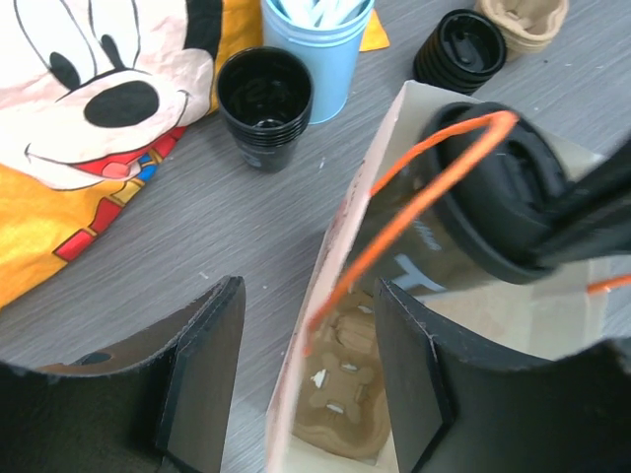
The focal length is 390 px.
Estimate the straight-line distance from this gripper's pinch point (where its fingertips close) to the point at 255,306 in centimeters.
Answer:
28.4

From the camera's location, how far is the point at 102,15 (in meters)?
0.313

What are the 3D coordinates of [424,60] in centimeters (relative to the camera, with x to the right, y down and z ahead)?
(13.0, -21.5, 46.4)

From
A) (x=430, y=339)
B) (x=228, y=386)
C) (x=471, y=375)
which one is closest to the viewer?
(x=471, y=375)

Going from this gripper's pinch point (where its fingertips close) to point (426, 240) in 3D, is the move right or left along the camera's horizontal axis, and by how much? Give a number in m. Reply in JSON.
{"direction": "right", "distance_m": 0.049}

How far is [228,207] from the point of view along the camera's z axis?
0.445 meters

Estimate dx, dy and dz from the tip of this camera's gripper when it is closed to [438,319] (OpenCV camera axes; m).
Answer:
(0.035, 0.003, -0.050)

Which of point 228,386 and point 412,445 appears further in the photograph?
point 228,386

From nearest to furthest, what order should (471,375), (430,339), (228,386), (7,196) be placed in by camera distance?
1. (471,375)
2. (430,339)
3. (228,386)
4. (7,196)

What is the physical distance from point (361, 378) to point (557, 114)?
0.439 m

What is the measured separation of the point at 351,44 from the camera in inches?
14.50

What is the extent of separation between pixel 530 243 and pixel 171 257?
1.206 ft

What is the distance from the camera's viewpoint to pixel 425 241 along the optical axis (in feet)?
0.533

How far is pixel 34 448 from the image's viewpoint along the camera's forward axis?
4.3 centimetres

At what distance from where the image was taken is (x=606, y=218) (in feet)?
0.408

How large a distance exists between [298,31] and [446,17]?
0.206 meters

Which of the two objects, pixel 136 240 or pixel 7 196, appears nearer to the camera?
pixel 7 196

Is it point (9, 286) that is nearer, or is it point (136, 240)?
point (9, 286)

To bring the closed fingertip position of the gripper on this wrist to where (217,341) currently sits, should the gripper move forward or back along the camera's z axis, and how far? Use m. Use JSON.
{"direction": "back", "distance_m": 0.040}

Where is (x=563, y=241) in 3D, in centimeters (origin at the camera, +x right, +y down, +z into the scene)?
(8.9, 0.1, 13.9)

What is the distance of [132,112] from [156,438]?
14.26 inches

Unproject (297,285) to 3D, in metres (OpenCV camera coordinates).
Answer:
(-0.021, 0.052, 0.431)

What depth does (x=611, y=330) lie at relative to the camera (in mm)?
453

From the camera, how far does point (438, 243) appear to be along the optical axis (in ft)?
0.522

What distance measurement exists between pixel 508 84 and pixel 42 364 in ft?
2.136

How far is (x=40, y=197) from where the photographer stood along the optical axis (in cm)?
33.6

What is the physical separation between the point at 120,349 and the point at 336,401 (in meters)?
0.356
